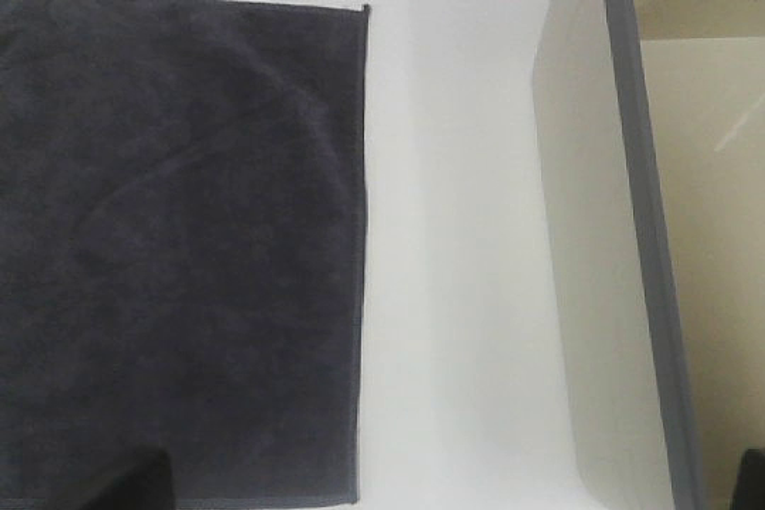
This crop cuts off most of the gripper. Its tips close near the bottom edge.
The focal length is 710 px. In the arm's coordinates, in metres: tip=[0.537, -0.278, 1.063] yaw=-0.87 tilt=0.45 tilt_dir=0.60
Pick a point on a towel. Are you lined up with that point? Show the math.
Towel: pixel (172, 241)
Spot straight below the gripper: (414, 407)
Error right in the image ≈ -0.157 m
Error up in the image ≈ 0.106 m
Image right, in the arm's axes = (cos(yaw), sin(yaw)) = (cos(-0.87), sin(-0.87)) = (0.645, -0.764)
Image up, in the arm's axes = (-sin(yaw), cos(yaw)) = (0.764, 0.645)
Move = error right × image right + error up × image up = -0.157 × (0.645, -0.764) + 0.106 × (0.764, 0.645) = (-0.020, 0.188) m
Goal = tip + move = (0.537, -0.278) + (-0.020, 0.188) = (0.517, -0.090) m
Distance to move = √((-0.020)² + 0.188²) = 0.189 m
Lined up (within 0.02 m)? 0.189 ≥ 0.02, so no
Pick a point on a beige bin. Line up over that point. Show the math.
Beige bin: pixel (609, 284)
Spot straight below the gripper: (414, 407)
Error right in the image ≈ 0.089 m
Error up in the image ≈ 0.065 m
Image right, in the arm's axes = (cos(yaw), sin(yaw)) = (cos(-0.87), sin(-0.87)) = (0.645, -0.764)
Image up, in the arm's axes = (-sin(yaw), cos(yaw)) = (0.764, 0.645)
Move = error right × image right + error up × image up = 0.089 × (0.645, -0.764) + 0.065 × (0.764, 0.645) = (0.107, -0.026) m
Goal = tip + move = (0.537, -0.278) + (0.107, -0.026) = (0.644, -0.304) m
Distance to move = √(0.107² + (-0.026)²) = 0.110 m
Lined up already (within 0.02 m)? 0.110 ≥ 0.02, so no
